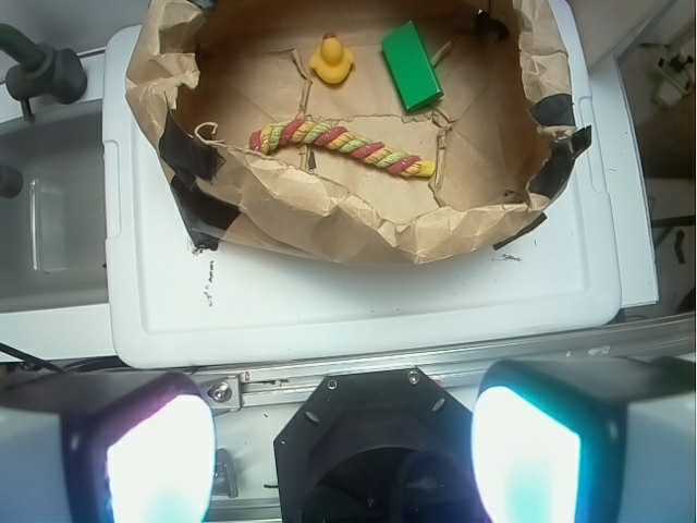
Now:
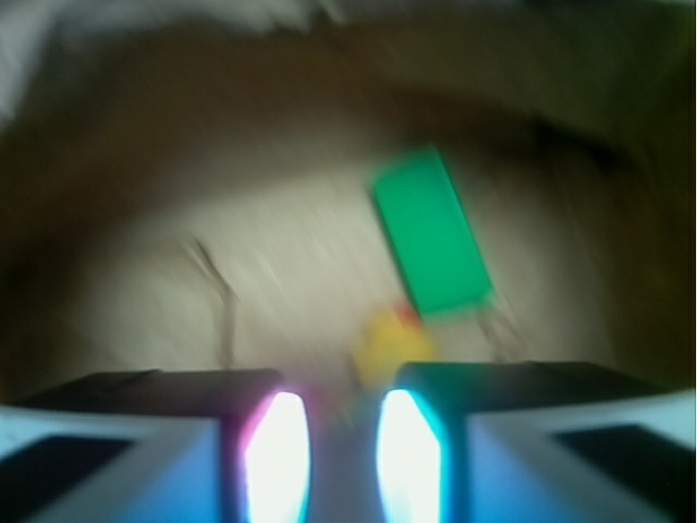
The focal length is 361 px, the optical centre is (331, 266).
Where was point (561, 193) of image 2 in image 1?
[487, 59]
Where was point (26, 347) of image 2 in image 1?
[205, 89]
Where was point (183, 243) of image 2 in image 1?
[293, 52]
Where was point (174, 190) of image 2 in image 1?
[294, 25]
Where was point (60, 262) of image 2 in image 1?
[231, 51]
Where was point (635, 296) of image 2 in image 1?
[516, 114]
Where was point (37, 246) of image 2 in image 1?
[224, 39]
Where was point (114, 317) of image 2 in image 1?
[253, 81]
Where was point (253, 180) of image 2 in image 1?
[332, 27]
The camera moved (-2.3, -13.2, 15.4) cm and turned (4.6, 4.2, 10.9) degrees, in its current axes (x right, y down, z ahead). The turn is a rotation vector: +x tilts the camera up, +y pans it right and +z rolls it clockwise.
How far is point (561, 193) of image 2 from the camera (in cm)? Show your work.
Same point in image 1: (487, 59)
Lens distortion: too large to triangulate
Estimated depth ~ 14.6 cm
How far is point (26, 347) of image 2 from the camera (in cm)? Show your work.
Same point in image 1: (205, 89)
Lens distortion: too large to triangulate
Estimated depth ~ 13.8 cm
